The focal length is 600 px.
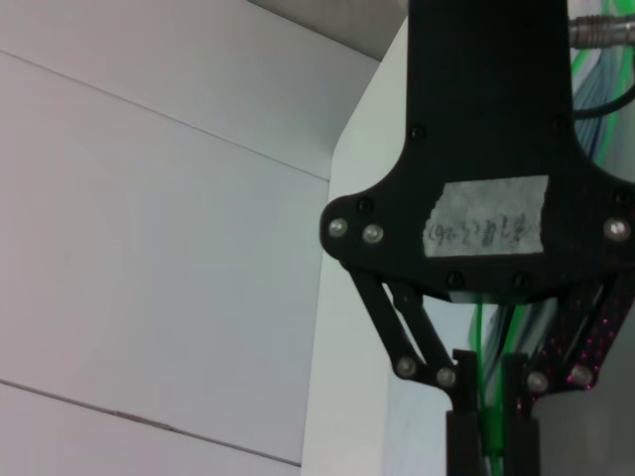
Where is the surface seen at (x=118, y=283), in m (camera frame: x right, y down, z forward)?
(-0.180, 0.040, 0.569)

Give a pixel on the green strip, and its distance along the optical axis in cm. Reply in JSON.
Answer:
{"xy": [487, 436], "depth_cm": 15.4}

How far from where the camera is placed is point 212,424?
518 mm

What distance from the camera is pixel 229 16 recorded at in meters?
0.950

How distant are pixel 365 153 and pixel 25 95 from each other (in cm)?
37.9

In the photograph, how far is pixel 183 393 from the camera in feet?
1.722

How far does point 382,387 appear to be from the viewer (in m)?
0.418

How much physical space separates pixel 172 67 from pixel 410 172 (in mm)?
712

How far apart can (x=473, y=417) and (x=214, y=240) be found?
52.4cm

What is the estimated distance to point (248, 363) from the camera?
0.571 metres

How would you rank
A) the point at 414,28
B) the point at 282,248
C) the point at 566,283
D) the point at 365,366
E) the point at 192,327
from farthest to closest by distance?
the point at 282,248
the point at 192,327
the point at 365,366
the point at 414,28
the point at 566,283

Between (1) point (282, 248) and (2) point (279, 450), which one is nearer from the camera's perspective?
(2) point (279, 450)

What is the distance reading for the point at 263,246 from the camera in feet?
2.220

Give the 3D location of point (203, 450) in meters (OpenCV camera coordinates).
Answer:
(-0.088, 0.173, 0.501)

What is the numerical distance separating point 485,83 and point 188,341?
451mm

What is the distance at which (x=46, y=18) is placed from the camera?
755 millimetres

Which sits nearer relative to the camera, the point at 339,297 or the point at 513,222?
the point at 513,222

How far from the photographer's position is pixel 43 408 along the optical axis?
472 mm
